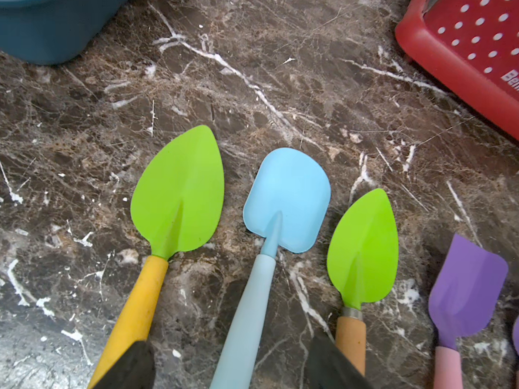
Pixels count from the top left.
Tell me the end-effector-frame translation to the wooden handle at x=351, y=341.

Right: 9.5 centimetres / down: 8.9 centimetres / forward: 7.2 centimetres

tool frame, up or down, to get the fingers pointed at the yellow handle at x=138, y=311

Down

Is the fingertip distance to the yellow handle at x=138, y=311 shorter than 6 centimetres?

No

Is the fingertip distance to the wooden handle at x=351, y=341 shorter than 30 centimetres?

Yes

